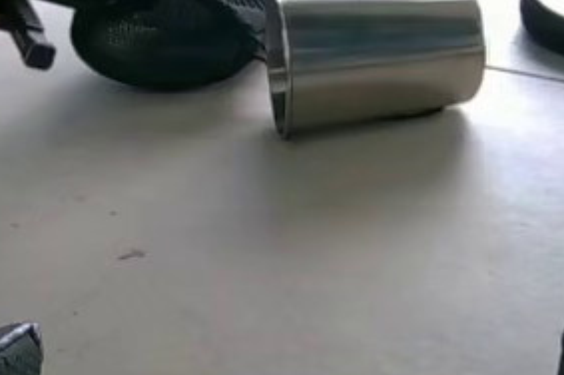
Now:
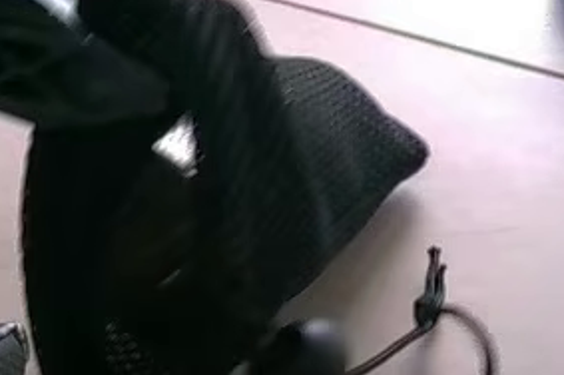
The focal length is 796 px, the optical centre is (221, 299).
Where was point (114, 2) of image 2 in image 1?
moved
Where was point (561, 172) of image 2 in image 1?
[511, 115]
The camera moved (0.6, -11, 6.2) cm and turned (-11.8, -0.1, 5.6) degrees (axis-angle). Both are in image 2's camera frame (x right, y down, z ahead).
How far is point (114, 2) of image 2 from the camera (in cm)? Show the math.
Match in image 1: it moved, so can't triangulate
Estimated depth ≈ 13.1 cm
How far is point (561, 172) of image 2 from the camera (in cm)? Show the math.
Match in image 1: (511, 115)
Lens distortion: small
With the camera's turn undone = (511, 115) rotated by (11.8, 0.1, -5.6) degrees = (506, -100)
Disparity in y = -100 - 172 = -272 px
Pixels from centre = -100 - 299 = -399 px
Depth = (focal length × move down - pixels from centre × move ahead) / disparity = (796 × (-11) - (-399) × 6.2) / (-272) = (-8756 - (-2473.8)) / (-272) = -6282.2 / (-272) = 23.1 cm
